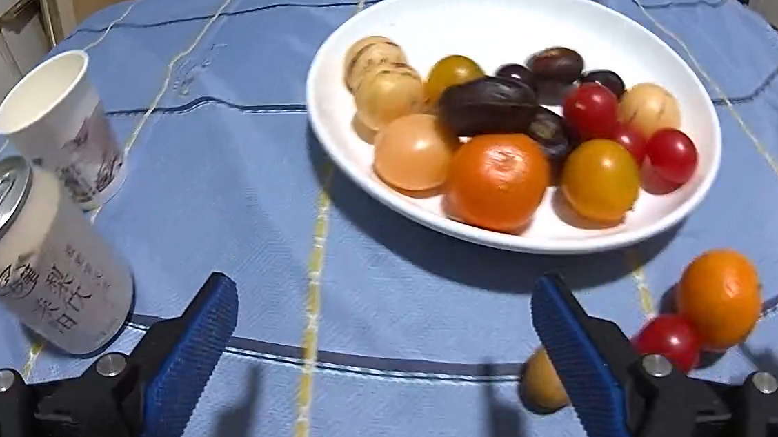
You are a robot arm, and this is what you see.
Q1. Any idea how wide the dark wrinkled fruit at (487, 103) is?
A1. Approximately 24 millimeters.

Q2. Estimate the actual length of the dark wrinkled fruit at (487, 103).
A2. Approximately 44 millimeters.

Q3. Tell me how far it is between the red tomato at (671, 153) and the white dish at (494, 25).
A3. Approximately 182 millimeters.

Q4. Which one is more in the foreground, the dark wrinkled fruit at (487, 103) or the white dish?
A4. The dark wrinkled fruit.

